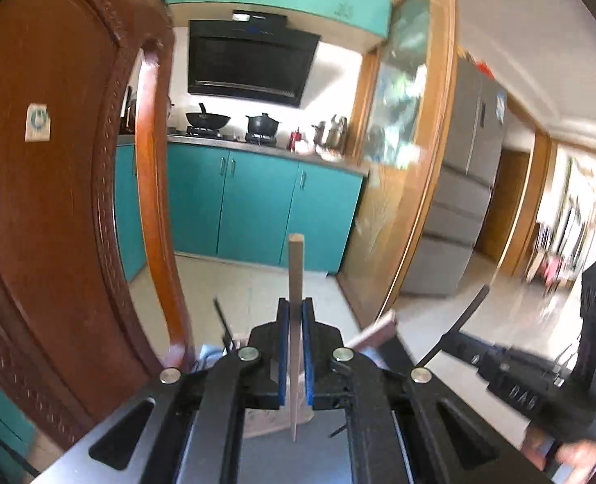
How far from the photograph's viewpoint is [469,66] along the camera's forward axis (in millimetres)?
1124

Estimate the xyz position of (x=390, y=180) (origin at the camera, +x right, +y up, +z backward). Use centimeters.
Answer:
(49.6, 33.0, -126.8)

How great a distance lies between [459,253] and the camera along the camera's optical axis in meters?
1.666

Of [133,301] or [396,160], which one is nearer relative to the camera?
[133,301]

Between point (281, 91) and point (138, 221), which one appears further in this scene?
point (281, 91)

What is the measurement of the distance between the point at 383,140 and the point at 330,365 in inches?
61.01

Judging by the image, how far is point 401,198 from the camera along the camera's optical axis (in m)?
1.141

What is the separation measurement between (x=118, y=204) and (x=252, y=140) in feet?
3.127

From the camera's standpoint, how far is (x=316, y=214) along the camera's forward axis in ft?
5.150

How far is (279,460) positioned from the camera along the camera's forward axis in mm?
264

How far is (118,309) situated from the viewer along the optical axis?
0.175 m

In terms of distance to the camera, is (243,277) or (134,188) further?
(243,277)

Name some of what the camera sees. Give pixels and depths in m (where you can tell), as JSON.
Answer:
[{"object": "pale wooden chopstick", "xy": [295, 266]}, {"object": "range hood", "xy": [251, 62], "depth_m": 1.376}]

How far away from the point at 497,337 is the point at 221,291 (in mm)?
2134

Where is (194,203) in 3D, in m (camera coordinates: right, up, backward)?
(-0.623, 0.233, -1.423)

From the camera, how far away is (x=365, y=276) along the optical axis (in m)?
1.385

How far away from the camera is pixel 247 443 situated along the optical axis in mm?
282

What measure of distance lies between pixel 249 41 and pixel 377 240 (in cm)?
150.1
